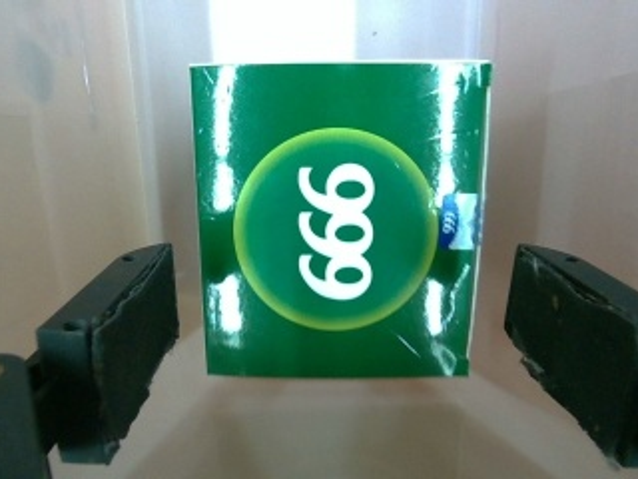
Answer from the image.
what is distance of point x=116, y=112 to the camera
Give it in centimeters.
Roughly 18.3 centimeters.

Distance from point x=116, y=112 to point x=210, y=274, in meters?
It comes to 0.099 meters.

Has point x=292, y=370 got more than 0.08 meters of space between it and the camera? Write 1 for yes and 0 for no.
1

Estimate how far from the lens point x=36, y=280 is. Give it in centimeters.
It's about 19.8 centimeters away.

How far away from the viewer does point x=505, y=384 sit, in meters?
Estimated at 0.218 meters.

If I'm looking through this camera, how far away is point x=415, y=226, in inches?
Around 5.1 inches.

